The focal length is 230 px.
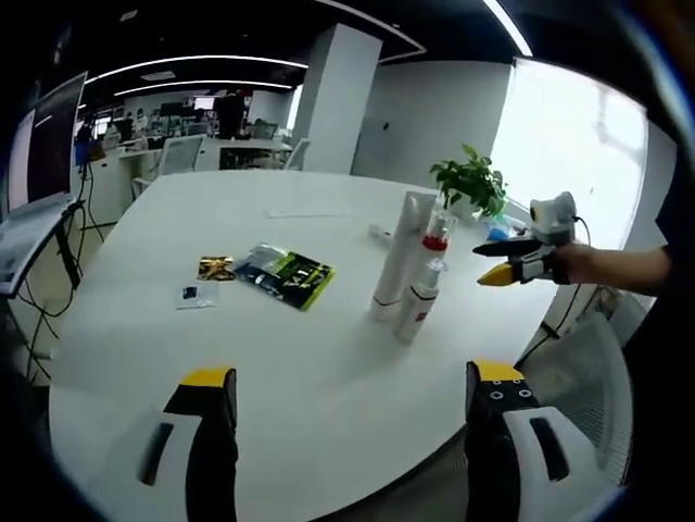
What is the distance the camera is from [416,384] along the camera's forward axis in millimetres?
241

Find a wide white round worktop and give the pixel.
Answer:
(163, 359)

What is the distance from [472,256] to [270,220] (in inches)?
23.16

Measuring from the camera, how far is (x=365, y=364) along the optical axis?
255mm

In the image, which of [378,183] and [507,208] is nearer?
[378,183]

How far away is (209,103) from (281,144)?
293.6 cm

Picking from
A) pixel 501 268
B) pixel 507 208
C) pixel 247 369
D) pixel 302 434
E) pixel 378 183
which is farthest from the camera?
pixel 507 208

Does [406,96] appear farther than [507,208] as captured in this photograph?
Yes

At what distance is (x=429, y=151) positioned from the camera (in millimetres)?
2692

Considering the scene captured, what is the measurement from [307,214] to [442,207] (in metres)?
0.821

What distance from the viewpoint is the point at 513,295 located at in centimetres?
48.5

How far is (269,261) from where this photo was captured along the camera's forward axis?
385 mm

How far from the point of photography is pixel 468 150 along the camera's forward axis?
3.099 feet

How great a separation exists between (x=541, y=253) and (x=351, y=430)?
327mm

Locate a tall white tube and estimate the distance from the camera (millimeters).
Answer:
[394,257], 277 millimeters

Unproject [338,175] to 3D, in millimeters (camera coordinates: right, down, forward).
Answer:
(-72, -455, 1176)

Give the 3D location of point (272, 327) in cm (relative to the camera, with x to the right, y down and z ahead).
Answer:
(-10.1, 8.5, 27.1)

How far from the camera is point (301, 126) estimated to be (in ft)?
8.962

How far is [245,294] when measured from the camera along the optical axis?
308mm
